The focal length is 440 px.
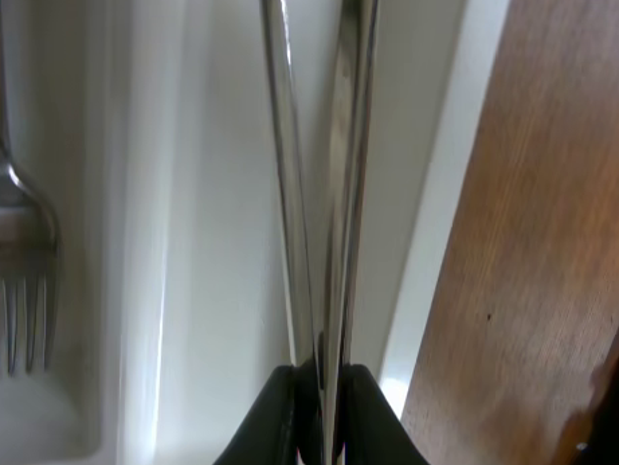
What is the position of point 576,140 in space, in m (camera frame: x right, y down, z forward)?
(0.145, -0.050, 0.229)

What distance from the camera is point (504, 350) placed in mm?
265

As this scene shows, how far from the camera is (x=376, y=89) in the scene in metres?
0.172

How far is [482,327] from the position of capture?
0.831 feet

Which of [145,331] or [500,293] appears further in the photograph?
[500,293]

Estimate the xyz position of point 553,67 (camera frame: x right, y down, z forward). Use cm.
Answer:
(12.2, -8.2, 21.1)

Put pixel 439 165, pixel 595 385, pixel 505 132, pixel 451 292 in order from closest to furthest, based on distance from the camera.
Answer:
1. pixel 439 165
2. pixel 505 132
3. pixel 451 292
4. pixel 595 385

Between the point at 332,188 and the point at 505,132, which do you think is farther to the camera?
the point at 505,132

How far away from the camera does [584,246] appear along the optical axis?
25.7 cm

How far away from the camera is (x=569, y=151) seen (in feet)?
0.756

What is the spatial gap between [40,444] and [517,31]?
28.1 centimetres

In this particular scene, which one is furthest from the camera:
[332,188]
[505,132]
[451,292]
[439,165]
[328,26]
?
[451,292]

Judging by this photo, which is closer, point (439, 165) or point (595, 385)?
point (439, 165)

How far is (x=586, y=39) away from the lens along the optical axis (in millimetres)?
211

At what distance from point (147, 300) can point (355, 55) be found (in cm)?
13.1

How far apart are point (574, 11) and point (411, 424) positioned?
0.239 metres

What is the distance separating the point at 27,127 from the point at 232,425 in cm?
15.8

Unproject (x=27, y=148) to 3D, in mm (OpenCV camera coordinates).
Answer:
(-97, -29, 153)

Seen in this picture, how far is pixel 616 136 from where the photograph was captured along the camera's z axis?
23.7 centimetres

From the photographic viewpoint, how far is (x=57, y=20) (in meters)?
0.144

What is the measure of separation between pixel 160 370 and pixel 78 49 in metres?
0.132

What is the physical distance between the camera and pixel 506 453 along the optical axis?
299mm

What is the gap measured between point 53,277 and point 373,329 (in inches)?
4.92
